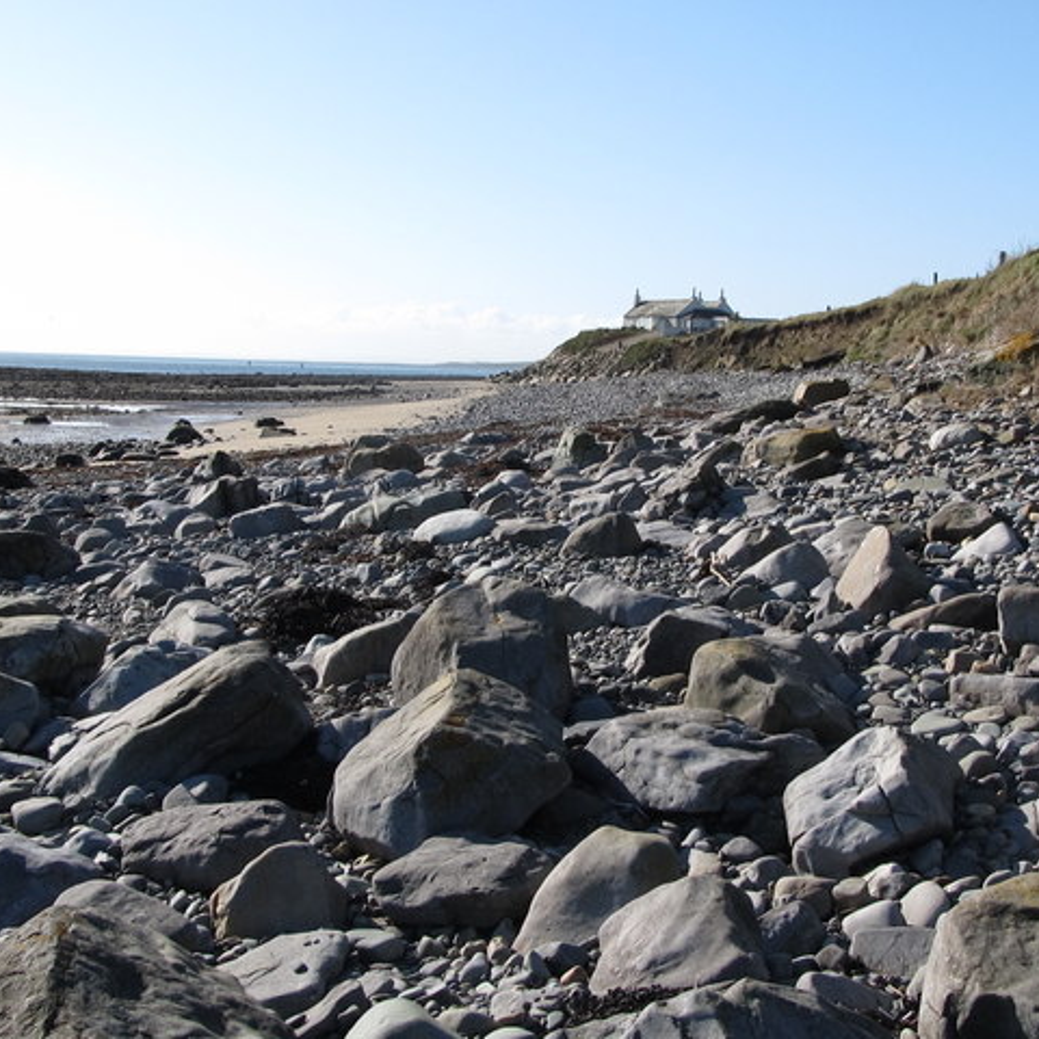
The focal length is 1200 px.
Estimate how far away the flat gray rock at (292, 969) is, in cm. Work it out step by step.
Edge pixels: (244, 989), (348, 937)
Actual span: about 34.7 cm
Span in the image = sqrt((348 - 244)^2 + (989 - 937)^2) = 116 px
Depth = focal length * actual span / span in the image = 1200 * 34.7 / 116 = 359.0 cm
